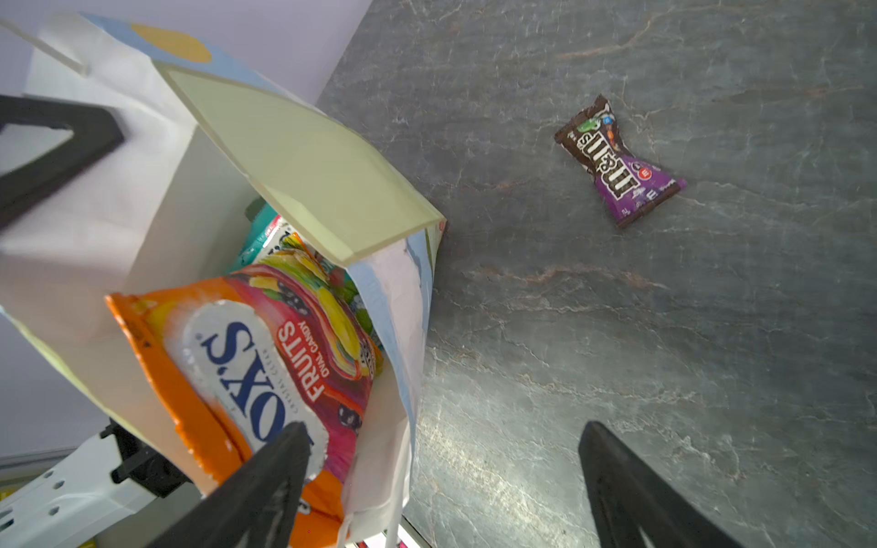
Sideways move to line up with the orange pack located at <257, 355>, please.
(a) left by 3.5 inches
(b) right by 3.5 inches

(a)

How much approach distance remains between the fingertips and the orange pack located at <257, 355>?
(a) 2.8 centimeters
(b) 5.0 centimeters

(b)

